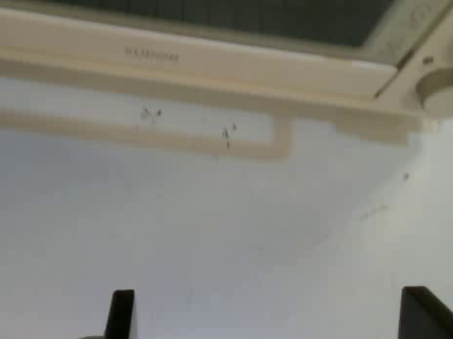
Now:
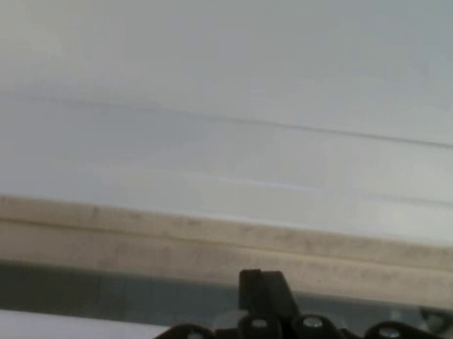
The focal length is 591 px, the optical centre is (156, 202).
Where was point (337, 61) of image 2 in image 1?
out of view
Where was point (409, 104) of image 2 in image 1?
out of view
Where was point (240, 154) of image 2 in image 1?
out of view
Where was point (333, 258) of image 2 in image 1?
out of view
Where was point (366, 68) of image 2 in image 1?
out of view
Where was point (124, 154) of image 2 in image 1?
out of view
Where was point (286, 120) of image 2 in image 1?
out of view
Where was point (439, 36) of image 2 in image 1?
out of view
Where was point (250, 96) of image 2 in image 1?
out of view
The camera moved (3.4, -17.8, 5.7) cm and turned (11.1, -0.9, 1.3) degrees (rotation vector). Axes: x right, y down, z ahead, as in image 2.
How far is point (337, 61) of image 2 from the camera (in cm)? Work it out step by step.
Match in image 1: out of view, so can't triangulate
Depth ~ 29.2 cm
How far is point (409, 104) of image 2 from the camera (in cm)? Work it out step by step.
Match in image 1: out of view, so can't triangulate
Depth ~ 28.1 cm
